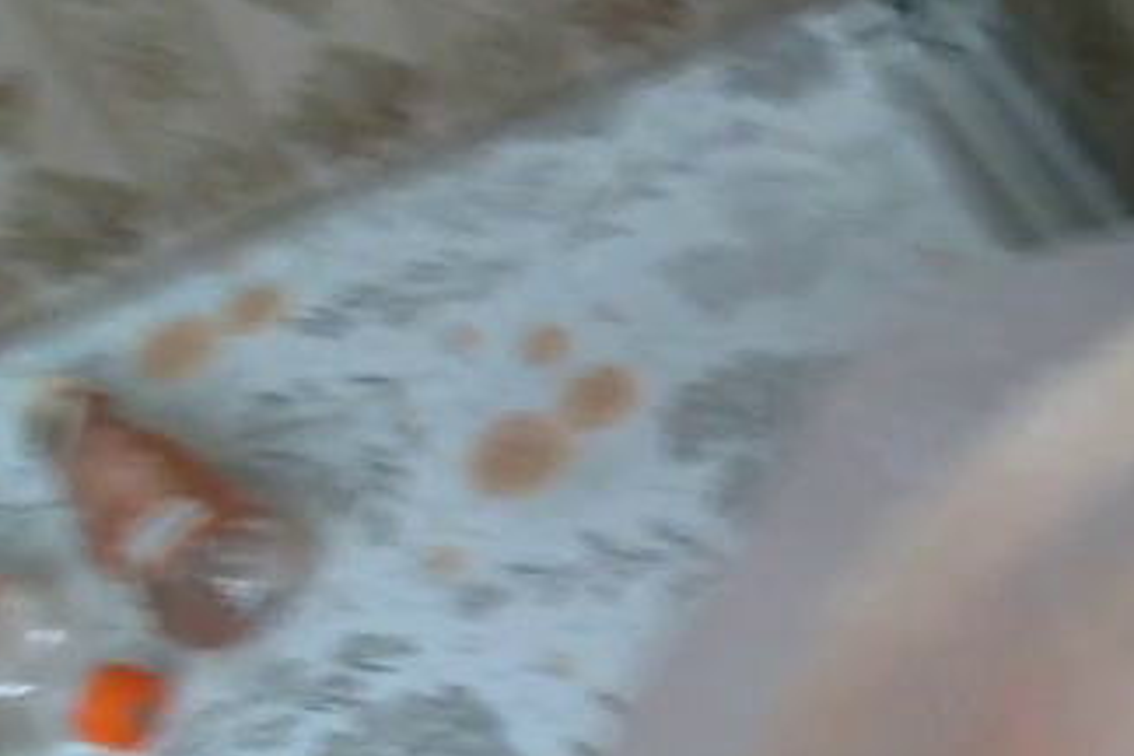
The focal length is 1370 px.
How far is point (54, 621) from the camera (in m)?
0.538
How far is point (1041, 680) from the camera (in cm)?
21.4
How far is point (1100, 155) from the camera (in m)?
0.597
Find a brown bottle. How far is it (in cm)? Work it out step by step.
Position in the image: (215, 561)
Edges: (113, 576), (193, 456)
Apparent size = sqrt((193 - 113)^2 + (576 - 456)^2) = 144 px
Physical size: about 5.2 cm
Distance from the camera = focal length * physical size / apparent size = 1370 * 5.2 / 144 = 49.5 cm
